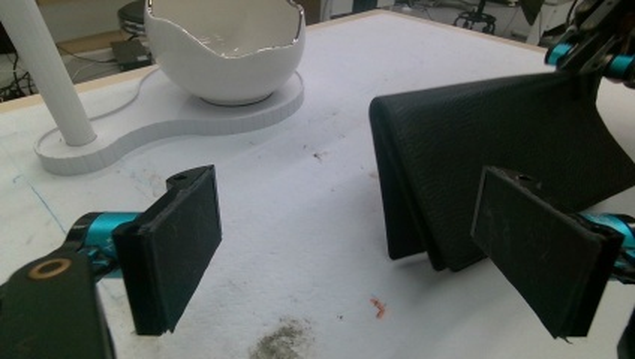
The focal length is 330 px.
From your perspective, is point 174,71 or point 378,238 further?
point 174,71

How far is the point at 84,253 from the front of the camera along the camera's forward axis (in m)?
0.065

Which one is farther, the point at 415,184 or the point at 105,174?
the point at 105,174

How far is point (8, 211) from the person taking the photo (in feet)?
0.683

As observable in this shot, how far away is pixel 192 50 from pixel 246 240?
15.2 centimetres

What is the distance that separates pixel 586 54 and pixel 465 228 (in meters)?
0.161

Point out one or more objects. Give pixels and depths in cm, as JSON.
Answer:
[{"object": "tilted case", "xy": [494, 127], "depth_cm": 19.7}]

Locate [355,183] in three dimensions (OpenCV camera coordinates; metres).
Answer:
(0.029, 0.003, 0.250)

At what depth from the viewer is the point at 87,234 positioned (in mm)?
76

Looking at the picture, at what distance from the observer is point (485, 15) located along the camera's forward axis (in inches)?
119.21

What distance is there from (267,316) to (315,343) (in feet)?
0.091

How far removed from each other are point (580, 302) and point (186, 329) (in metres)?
0.157

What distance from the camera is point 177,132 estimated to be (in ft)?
0.934

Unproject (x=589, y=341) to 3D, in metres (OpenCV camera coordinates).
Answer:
(0.139, 0.083, 0.165)

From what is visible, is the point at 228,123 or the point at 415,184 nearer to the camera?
the point at 415,184

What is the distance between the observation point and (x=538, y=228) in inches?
3.01

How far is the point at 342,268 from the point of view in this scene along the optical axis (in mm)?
190

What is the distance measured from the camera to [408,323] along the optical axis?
6.54 inches
